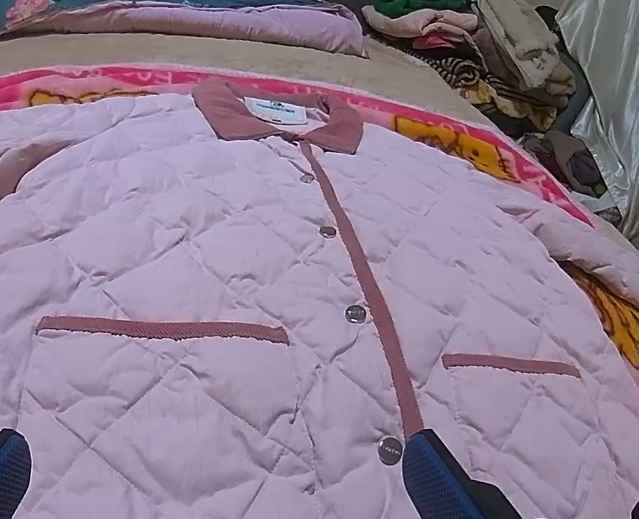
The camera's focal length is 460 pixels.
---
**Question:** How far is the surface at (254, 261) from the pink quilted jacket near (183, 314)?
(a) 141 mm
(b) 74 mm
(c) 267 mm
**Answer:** (b)

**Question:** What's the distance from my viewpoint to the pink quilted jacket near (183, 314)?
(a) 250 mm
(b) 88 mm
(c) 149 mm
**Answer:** (a)

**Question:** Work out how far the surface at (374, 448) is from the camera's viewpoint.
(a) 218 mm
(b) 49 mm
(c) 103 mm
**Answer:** (a)

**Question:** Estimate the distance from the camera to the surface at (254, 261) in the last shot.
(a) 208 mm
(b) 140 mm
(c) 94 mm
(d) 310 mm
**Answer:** (d)

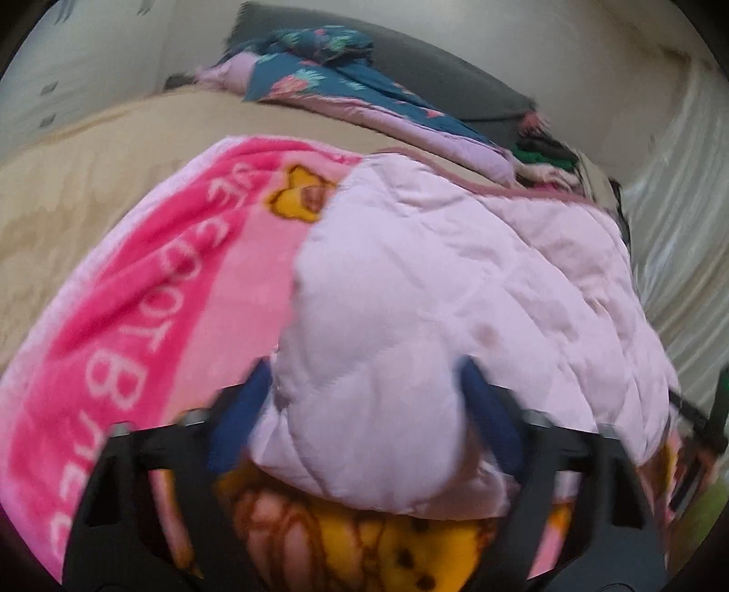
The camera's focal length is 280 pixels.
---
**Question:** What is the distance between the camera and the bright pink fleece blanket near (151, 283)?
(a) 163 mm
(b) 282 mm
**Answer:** (a)

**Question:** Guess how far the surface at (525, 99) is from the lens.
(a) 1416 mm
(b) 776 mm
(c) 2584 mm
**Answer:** (a)

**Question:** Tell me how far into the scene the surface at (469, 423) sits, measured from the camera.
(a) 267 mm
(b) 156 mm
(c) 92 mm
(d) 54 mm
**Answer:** (c)

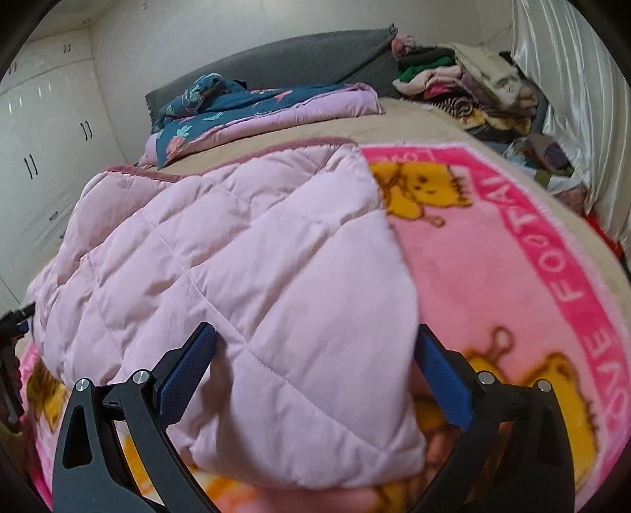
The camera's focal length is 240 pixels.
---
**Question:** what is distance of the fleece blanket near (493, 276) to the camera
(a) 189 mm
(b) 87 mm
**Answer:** (a)

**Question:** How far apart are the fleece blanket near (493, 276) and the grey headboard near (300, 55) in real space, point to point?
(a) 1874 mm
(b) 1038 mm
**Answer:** (a)

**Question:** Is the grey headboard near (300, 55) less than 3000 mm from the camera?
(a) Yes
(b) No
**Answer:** (a)

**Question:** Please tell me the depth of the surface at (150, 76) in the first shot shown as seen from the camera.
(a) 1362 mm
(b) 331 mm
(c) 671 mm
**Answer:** (c)

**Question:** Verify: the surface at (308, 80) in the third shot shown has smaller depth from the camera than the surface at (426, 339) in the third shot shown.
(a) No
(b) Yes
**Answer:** (a)

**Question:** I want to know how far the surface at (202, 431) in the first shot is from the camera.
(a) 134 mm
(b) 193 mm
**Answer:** (b)

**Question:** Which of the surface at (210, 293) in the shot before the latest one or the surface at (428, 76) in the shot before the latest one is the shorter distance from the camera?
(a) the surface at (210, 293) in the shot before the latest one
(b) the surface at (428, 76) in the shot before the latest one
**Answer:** (a)

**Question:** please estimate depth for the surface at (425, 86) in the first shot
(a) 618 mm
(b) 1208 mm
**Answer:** (b)

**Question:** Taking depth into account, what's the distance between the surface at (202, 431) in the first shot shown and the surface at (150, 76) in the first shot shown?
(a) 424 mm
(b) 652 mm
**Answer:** (b)

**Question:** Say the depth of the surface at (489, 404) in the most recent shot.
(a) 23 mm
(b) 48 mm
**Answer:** (b)

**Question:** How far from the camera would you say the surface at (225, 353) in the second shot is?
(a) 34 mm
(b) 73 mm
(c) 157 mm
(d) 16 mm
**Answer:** (c)

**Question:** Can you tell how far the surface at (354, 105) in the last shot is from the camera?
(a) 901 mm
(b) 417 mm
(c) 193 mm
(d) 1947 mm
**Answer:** (a)

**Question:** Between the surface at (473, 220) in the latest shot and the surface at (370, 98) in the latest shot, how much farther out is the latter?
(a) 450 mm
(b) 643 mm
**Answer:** (b)

